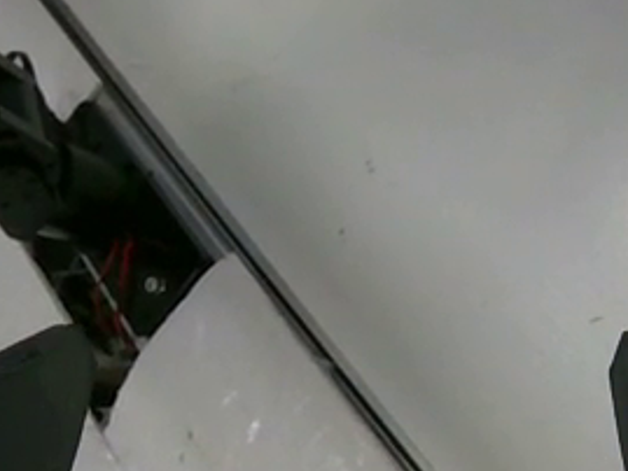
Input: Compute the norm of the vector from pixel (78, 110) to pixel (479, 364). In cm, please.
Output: 37.9
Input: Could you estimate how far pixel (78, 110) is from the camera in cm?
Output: 68.2
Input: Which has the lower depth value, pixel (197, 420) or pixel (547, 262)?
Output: pixel (547, 262)
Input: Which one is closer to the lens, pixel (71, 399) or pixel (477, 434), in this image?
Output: pixel (71, 399)
